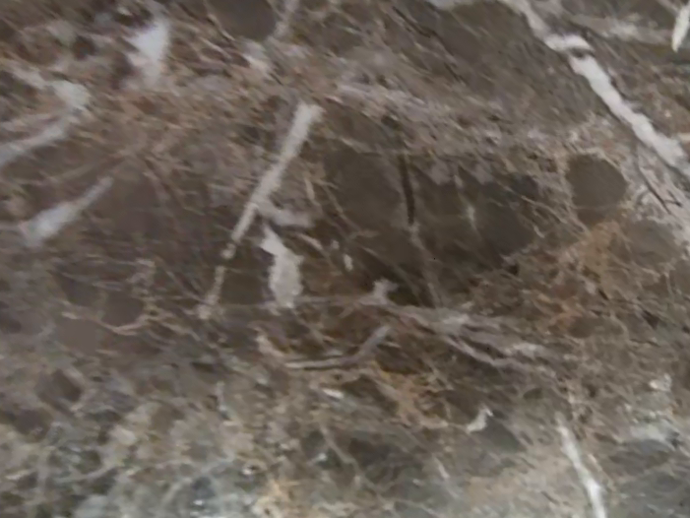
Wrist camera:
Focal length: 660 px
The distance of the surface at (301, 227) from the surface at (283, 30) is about 1.8 in.
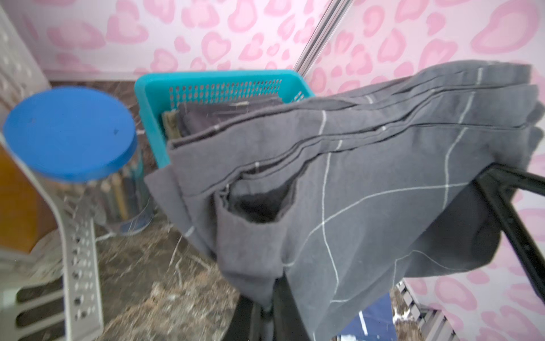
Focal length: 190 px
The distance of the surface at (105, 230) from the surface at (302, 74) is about 24.1 in.
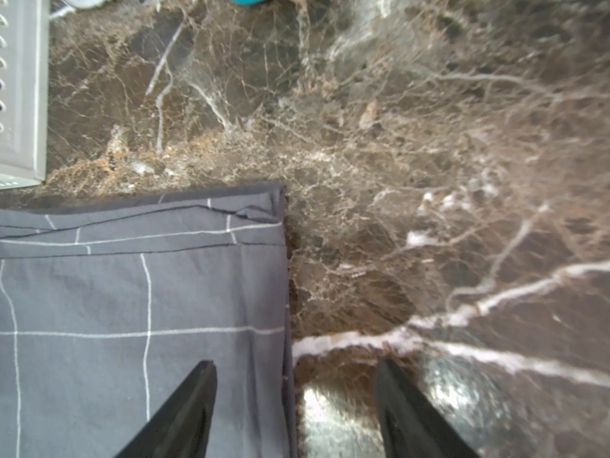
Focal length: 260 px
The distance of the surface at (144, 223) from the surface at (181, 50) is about 3.7 in.
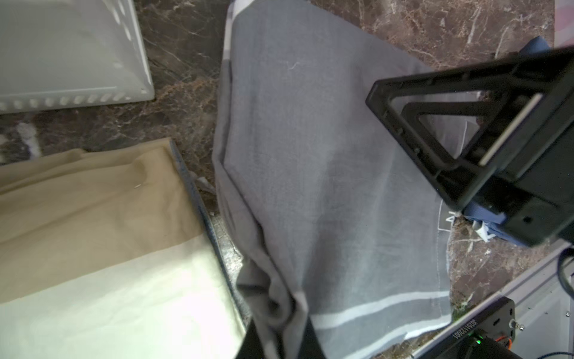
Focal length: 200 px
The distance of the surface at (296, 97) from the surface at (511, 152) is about 4.4 in.
